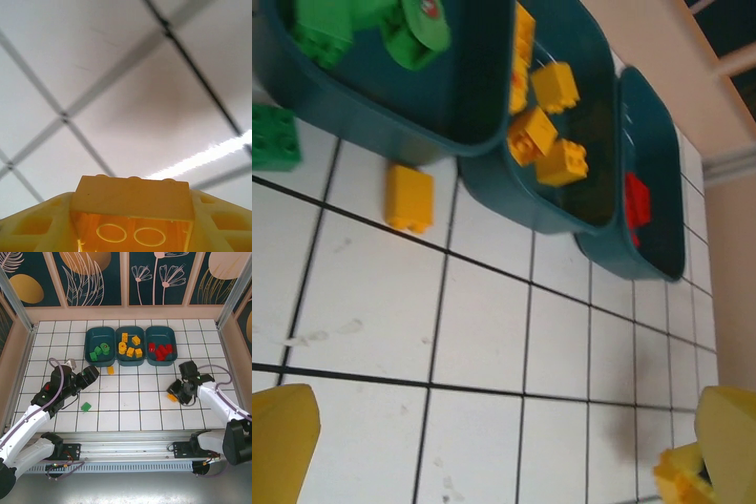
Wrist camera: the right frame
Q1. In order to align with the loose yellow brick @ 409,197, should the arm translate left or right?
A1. Pretty sure it's left.

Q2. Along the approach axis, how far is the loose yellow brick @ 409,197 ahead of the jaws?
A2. Close to 20.7 cm.

